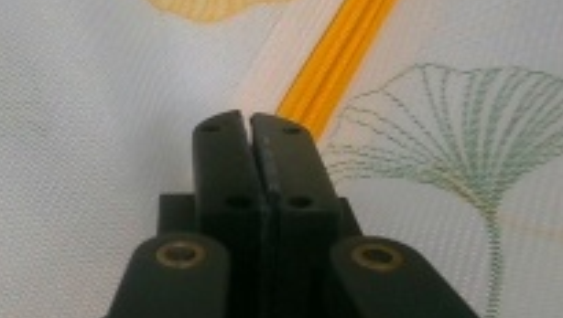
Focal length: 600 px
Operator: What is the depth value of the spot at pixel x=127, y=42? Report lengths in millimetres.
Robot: 117
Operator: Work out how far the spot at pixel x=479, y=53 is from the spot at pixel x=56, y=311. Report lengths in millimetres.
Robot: 103
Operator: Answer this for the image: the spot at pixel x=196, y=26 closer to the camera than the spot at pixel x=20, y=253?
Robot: No.
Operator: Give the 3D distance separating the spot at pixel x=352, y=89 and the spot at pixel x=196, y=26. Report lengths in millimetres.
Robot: 35
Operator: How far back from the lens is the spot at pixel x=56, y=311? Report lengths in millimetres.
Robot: 98
